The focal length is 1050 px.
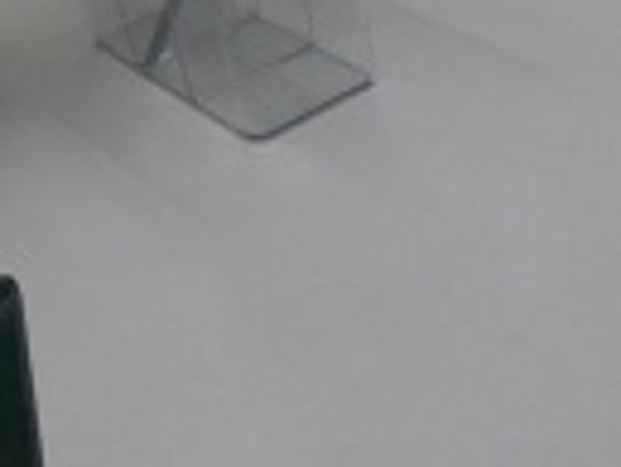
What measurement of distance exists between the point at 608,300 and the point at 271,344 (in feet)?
0.313

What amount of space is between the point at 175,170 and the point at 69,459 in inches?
5.08

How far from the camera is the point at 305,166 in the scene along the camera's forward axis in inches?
14.32

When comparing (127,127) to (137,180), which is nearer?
(137,180)

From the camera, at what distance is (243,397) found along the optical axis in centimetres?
28.1

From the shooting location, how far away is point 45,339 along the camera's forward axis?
12.34 inches

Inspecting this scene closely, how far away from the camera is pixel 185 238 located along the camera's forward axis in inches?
13.49

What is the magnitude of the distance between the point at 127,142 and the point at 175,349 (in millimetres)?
119

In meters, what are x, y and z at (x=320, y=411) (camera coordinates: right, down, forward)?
(0.003, 0.046, 0.272)

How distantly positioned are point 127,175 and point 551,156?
148mm

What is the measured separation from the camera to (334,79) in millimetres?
388

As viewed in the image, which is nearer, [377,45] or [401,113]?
[401,113]

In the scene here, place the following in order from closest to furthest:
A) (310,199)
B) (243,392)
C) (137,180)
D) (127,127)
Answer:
(243,392), (310,199), (137,180), (127,127)

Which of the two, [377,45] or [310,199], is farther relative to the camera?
[377,45]

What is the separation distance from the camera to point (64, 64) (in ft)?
1.482

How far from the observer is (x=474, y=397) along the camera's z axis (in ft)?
0.877

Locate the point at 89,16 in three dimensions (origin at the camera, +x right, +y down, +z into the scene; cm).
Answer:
(-9.1, -9.0, 45.1)

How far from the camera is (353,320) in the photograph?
29.8 cm

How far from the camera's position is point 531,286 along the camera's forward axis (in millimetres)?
297

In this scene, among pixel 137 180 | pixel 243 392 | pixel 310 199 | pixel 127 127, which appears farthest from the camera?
pixel 127 127

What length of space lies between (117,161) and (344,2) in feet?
0.324

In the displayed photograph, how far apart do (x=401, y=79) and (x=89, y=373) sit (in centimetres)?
17.2

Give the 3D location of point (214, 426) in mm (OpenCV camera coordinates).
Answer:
(-24, 50, 275)
